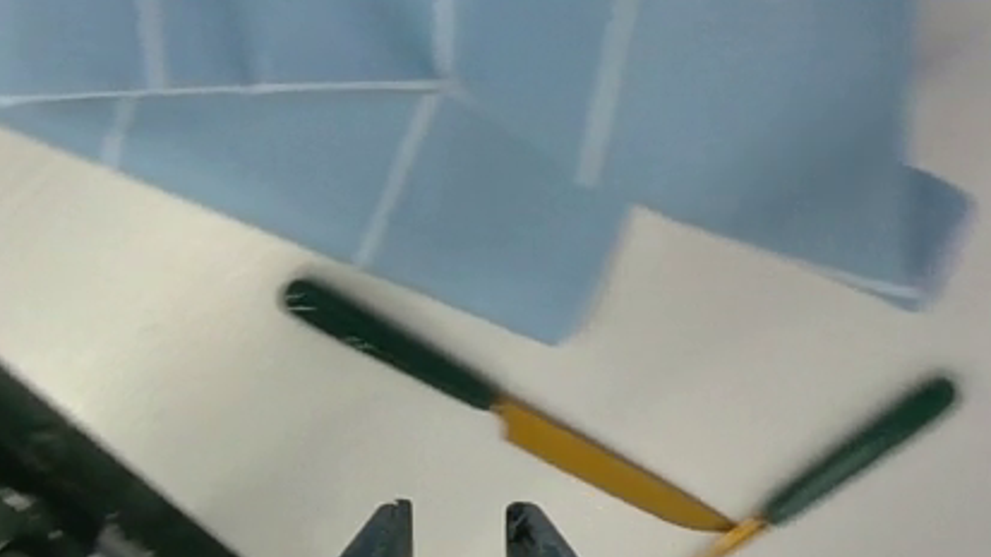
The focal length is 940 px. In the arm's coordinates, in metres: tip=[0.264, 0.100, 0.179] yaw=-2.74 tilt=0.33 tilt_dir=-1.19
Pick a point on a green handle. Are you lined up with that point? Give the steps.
Green handle: at (322, 308)
Going straight down, the gripper lands at: (457, 177)
Error right in the picture ≈ -0.045 m
Error up in the picture ≈ -0.044 m
Picture right, in the arm's axes = (cos(yaw), sin(yaw)) = (cos(-2.74), sin(-2.74)) = (-0.920, -0.391)
Picture up, in the arm's axes = (-sin(yaw), cos(yaw)) = (0.391, -0.920)
Move = error right × picture right + error up × picture up = -0.045 × (-0.920, -0.391) + (-0.044) × (0.391, -0.920) = (0.024, 0.058) m
Goal = tip + move = (0.264, 0.100) + (0.024, 0.058) = (0.288, 0.158) m
Distance to move = √(0.024² + 0.058²) = 0.063 m
Lined up (within 0.02 m)? 0.063 ≥ 0.02, so no
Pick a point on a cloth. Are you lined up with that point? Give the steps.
Cloth: at (418, 51)
Going straight down, the gripper lands at: (457, 177)
Error right in the picture ≈ -0.011 m
Error up in the picture ≈ 0.037 m
Picture right, in the arm's axes = (cos(yaw), sin(yaw)) = (cos(-2.74), sin(-2.74)) = (-0.920, -0.391)
Picture up, in the arm's axes = (-sin(yaw), cos(yaw)) = (0.391, -0.920)
Move = error right × picture right + error up × picture up = -0.011 × (-0.920, -0.391) + 0.037 × (0.391, -0.920) = (0.025, -0.030) m
Goal = tip + move = (0.264, 0.100) + (0.025, -0.030) = (0.289, 0.070) m
Distance to move = √(0.025² + (-0.030)²) = 0.039 m
Lined up (within 0.02 m)? 0.039 ≥ 0.02, so no
